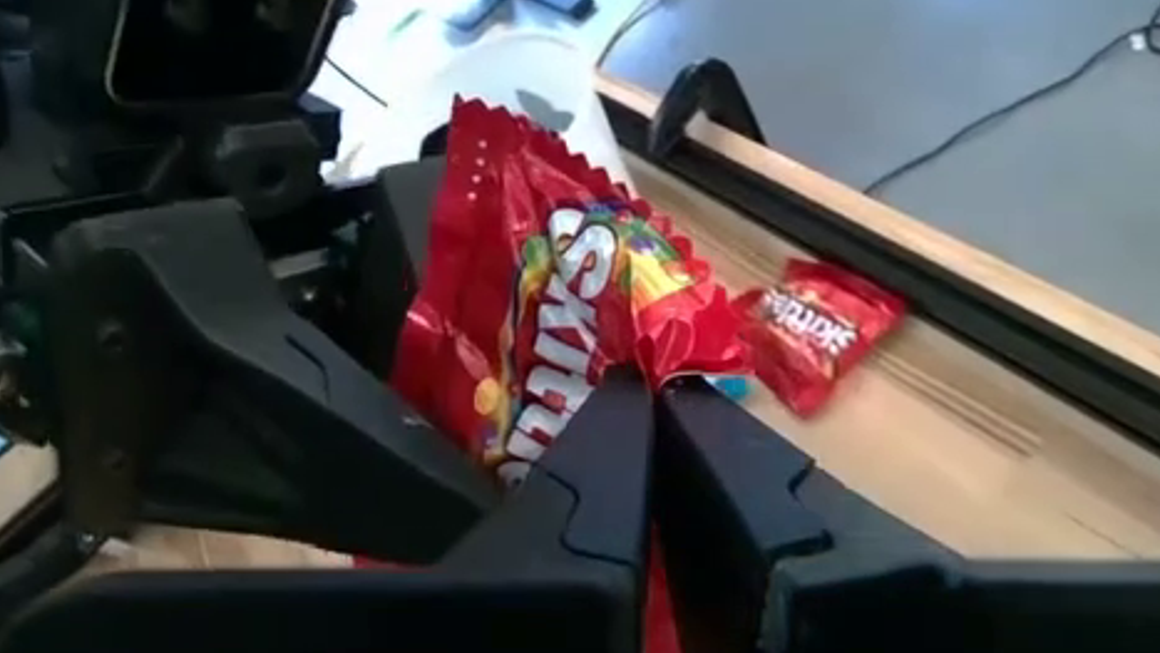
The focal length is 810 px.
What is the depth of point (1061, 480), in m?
0.303
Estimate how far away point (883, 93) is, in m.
1.672
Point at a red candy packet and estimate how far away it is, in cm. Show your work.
Pixel: (570, 289)
Opposite edges: (445, 431), (632, 198)
Apparent span = √((632 − 445)² + (431 − 198)²) = 299 px
True span ≈ 4.6 cm
Distance from the camera = focal length × true span / apparent span = 810 × 4.6 / 299 = 12.5 cm
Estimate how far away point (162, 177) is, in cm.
15.0
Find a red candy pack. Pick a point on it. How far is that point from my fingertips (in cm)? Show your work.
Where the fingertips would meet: at (660, 399), depth ≈ 10.9 cm
Red candy pack: at (823, 314), depth ≈ 37.5 cm
Forward = object depth − fingertip depth = 37.5 − 10.9 = 26.6 cm
Right of the fingertips ≈ 10.2 cm
Down from the fingertips ≈ 0.6 cm
Distance = √(forward² + right² + down²) = √(26.6² + 10.2² + 0.6²) = 28.5 cm
